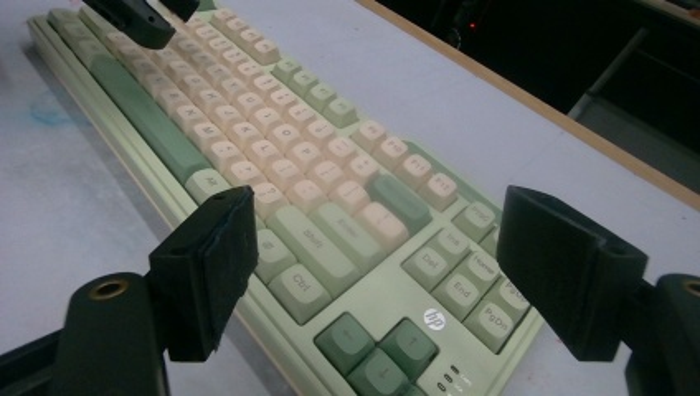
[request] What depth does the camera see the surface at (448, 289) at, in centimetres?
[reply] The distance between the lens and the surface at (448, 289) is 16.7 cm.
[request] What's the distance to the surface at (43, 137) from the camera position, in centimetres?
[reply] The surface at (43, 137) appears at a camera distance of 20.7 cm.
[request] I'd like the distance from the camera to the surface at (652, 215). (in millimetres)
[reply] The range from the camera to the surface at (652, 215) is 319 mm.
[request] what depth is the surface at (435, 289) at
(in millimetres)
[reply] The surface at (435, 289) is at a depth of 171 mm.
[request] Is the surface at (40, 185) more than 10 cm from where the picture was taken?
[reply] Yes
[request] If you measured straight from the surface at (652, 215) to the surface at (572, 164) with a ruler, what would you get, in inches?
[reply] Measured in 3D, the distance from the surface at (652, 215) to the surface at (572, 164) is 3.1 in.
